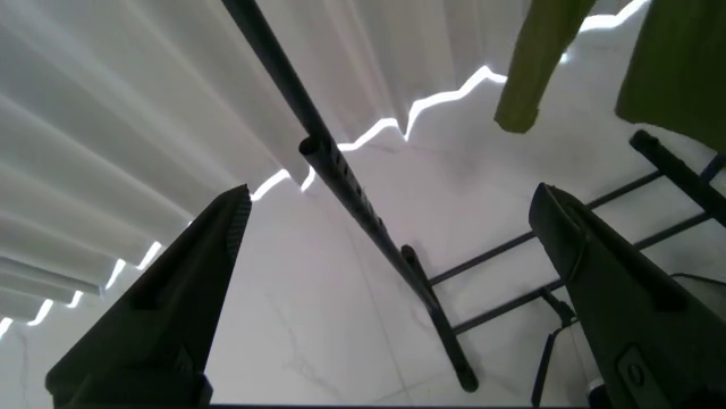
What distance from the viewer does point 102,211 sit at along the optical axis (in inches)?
45.31

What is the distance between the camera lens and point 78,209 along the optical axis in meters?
1.116

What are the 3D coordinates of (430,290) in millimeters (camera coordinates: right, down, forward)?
(190, 228, 1005)

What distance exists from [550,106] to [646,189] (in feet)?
1.213

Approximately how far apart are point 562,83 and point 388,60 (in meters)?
0.573

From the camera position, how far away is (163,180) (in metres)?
1.167

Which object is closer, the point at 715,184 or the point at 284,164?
the point at 715,184

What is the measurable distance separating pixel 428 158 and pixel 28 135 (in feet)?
3.570

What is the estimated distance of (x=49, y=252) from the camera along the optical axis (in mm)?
1204

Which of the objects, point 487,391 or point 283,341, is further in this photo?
point 283,341

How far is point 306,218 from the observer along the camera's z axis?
126.2 centimetres

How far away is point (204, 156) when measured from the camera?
118.4 centimetres

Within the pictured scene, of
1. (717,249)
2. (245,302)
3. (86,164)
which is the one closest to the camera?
(717,249)

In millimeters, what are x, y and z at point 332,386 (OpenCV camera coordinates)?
(-73, 479, 977)

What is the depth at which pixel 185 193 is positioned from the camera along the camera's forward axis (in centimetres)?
124.4

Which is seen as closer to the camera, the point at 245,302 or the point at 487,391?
the point at 487,391

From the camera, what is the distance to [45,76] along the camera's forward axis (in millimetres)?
831

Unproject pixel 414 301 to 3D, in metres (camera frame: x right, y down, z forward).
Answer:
(0.148, 0.261, 1.013)

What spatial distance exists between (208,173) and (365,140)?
1.822 feet

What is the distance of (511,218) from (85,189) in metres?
1.228

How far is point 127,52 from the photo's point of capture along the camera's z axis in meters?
0.847

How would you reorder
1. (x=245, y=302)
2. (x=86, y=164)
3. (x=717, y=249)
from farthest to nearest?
(x=245, y=302)
(x=86, y=164)
(x=717, y=249)

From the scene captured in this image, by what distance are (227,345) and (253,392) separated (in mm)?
172
